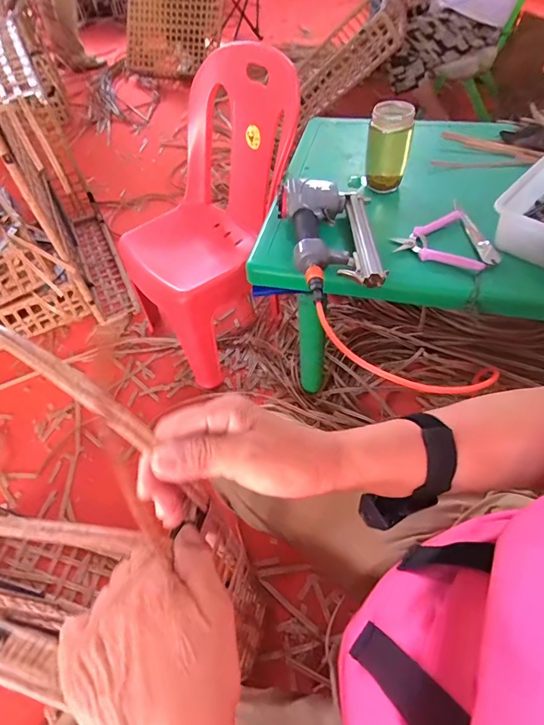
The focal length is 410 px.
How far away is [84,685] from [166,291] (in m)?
0.800

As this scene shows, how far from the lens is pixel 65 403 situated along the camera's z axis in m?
1.123

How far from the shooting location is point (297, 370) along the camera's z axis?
1125 mm

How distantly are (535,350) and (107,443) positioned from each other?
1.168m

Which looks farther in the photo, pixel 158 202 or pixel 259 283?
pixel 158 202

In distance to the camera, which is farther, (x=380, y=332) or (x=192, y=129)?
(x=380, y=332)

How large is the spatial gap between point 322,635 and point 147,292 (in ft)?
2.657

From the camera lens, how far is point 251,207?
3.584ft

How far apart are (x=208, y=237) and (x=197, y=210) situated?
0.079 metres

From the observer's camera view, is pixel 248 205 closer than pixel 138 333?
Yes

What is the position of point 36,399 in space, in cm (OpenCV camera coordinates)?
(-65.1, 10.3, 113.5)

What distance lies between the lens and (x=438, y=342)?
1.178 metres

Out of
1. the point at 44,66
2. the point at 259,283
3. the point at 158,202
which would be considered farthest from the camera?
the point at 44,66

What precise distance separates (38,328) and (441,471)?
4.261 ft

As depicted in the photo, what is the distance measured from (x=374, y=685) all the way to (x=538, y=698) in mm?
159

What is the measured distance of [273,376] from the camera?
115.8 cm

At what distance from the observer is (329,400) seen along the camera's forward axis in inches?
42.18

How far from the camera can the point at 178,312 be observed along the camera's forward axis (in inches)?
36.34

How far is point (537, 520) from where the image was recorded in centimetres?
24.6

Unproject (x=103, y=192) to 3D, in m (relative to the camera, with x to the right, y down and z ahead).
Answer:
(-0.779, -0.790, 1.897)

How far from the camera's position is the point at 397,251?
695 mm

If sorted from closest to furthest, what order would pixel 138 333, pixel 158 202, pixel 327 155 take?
pixel 327 155, pixel 138 333, pixel 158 202

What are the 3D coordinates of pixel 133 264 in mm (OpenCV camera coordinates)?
(-346, -244, 1024)
